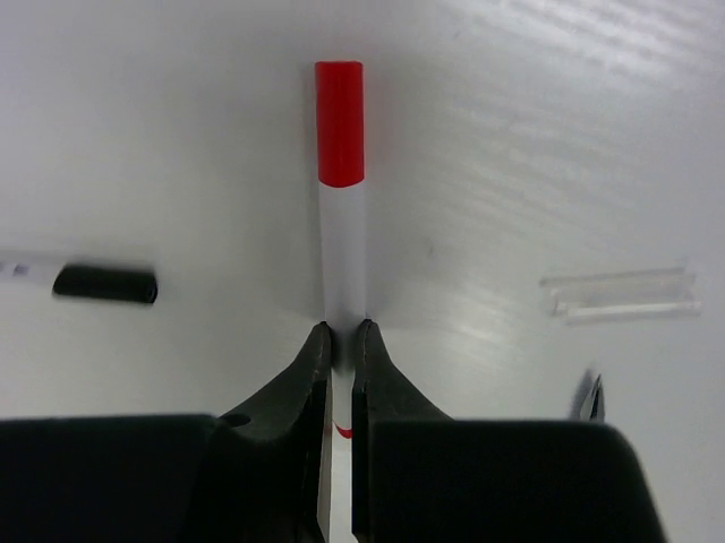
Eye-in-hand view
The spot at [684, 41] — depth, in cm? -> ~11.4 centimeters
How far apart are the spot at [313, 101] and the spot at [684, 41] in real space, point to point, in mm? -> ~98 millimeters
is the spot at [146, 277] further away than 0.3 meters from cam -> No
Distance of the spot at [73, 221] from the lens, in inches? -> ~5.9 inches
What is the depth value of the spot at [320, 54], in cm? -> ~12.1 centimeters
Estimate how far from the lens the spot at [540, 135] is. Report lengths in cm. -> ~12.6 centimeters
